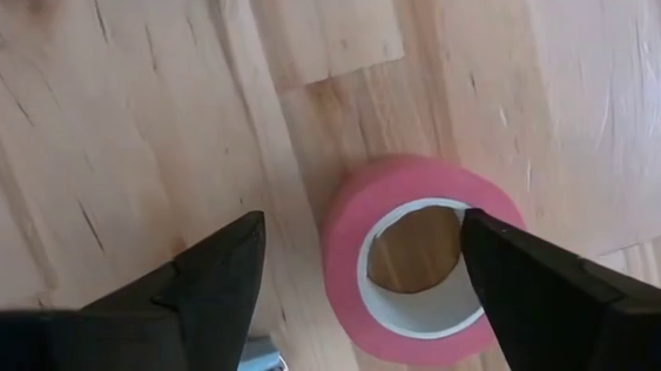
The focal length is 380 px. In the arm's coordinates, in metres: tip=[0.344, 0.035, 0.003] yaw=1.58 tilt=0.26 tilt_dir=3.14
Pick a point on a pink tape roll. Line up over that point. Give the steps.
Pink tape roll: pixel (420, 258)
Where the gripper would land: (370, 224)
Error right in the picture ≈ 0.021 m
Error up in the picture ≈ -0.018 m
Picture right, in the arm's axes = (cos(yaw), sin(yaw)) = (cos(1.58), sin(1.58)) = (-0.009, 1.000)
Picture up, in the arm's axes = (-sin(yaw), cos(yaw)) = (-1.000, -0.009)
Move = error right × picture right + error up × picture up = 0.021 × (-0.009, 1.000) + (-0.018) × (-1.000, -0.009) = (0.018, 0.021) m
Goal = tip + move = (0.344, 0.035) + (0.018, 0.021) = (0.362, 0.056) m
Distance to move = √(0.018² + 0.021²) = 0.028 m
Lined up to begin with (within 0.02 m)? 0.028 ≥ 0.02, so no
